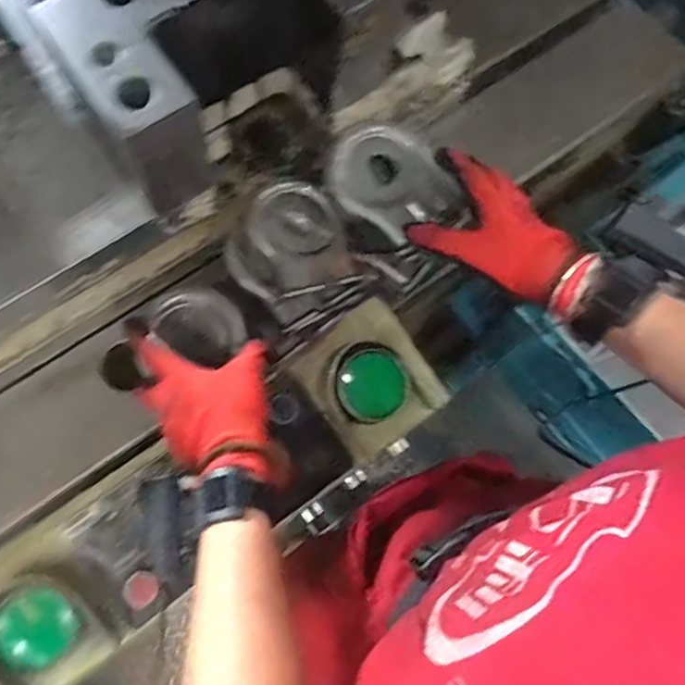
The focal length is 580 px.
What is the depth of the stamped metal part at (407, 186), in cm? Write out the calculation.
Endpoints: (339, 140), (408, 244)
Real size ≈ 11.5 cm
Size in the image = √((408 - 339)² + (244 - 140)²) = 125 px
Distance from the camera = focal length × real size / size in the image = 580 × 11.5 / 125 = 53.4 cm
